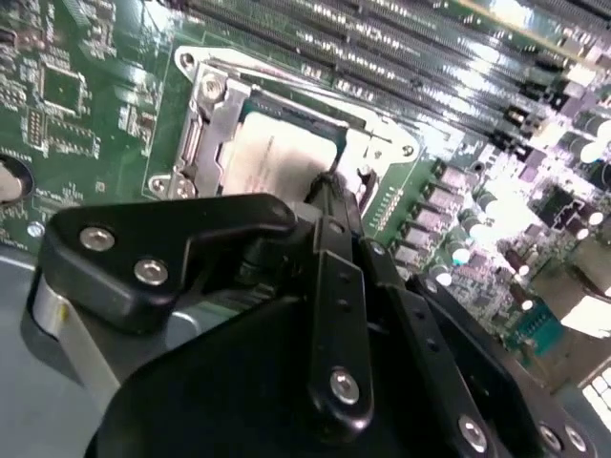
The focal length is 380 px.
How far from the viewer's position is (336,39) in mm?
138

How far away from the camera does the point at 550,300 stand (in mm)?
177

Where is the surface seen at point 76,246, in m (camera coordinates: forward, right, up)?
(0.071, -0.043, -0.004)

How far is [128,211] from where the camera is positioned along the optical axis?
0.282 feet

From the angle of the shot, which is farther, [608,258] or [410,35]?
[608,258]

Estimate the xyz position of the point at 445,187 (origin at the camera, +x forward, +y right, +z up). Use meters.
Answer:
(0.165, 0.062, 0.017)

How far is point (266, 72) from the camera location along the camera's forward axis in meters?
0.14

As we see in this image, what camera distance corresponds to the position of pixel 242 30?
13.8cm

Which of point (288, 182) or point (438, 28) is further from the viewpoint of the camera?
point (288, 182)

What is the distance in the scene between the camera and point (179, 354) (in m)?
0.07

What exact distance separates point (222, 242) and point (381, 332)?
0.150 feet

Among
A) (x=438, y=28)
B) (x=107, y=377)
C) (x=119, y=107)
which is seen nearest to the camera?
(x=107, y=377)

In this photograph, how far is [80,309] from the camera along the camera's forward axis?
7.1 cm

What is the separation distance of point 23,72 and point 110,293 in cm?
13.5

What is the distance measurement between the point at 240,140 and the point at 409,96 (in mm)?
69

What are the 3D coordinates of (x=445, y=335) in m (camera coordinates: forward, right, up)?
(0.106, 0.040, -0.031)

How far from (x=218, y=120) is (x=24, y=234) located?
12.2cm

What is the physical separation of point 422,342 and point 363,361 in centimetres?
2.0

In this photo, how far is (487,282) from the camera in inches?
7.59

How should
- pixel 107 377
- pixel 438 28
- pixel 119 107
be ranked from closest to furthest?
pixel 107 377
pixel 438 28
pixel 119 107

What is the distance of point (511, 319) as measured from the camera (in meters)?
0.20

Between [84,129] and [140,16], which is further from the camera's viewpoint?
[84,129]

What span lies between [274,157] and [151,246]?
8.5 centimetres
